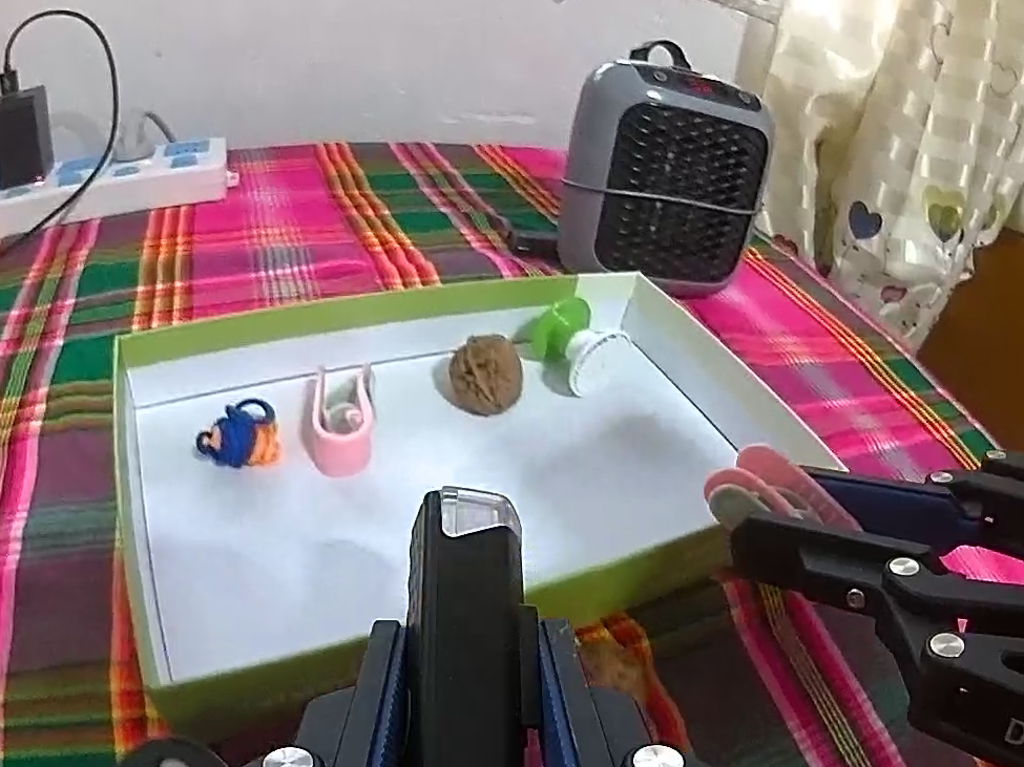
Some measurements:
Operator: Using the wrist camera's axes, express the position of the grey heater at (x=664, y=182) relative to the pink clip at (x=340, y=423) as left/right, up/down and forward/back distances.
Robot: right: 5.8 in, up: 5.3 in, forward: 3.0 in
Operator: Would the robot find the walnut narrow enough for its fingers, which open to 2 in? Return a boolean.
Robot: true
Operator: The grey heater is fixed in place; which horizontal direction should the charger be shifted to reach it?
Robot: right
